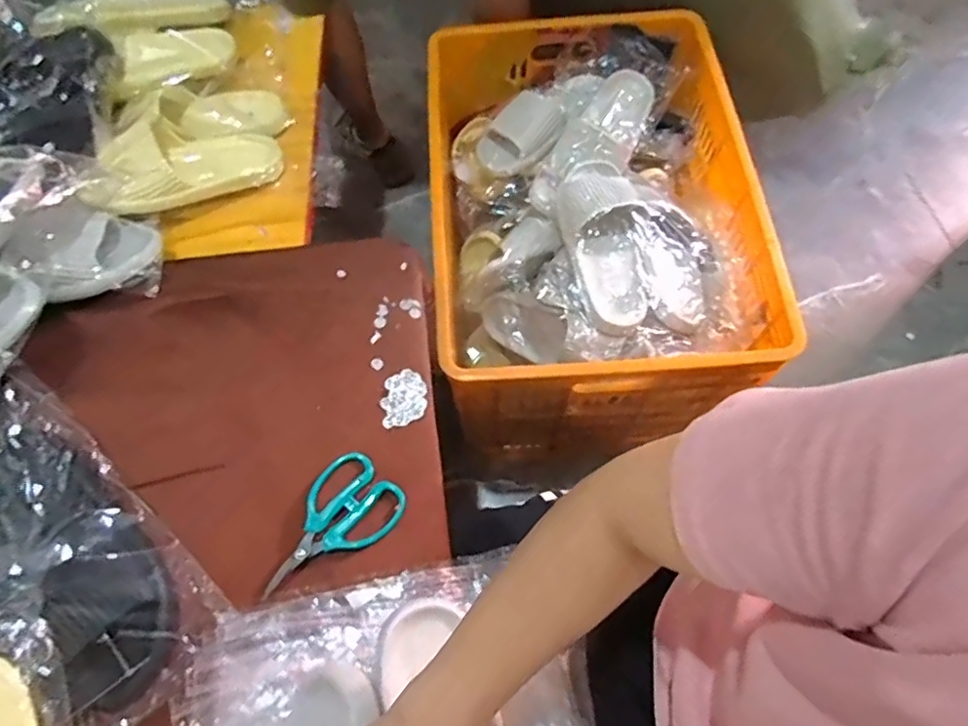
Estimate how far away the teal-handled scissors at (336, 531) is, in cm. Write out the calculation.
Edge pixels: (382, 480), (261, 600)
Actual size across the line of sight ≈ 15.8 cm
Apparent size = sqrt((382 - 261)^2 + (600 - 480)^2) = 170 px
Focal length ≈ 580 px
Depth = focal length * actual size / apparent size = 580 * 15.8 / 170 = 53.9 cm
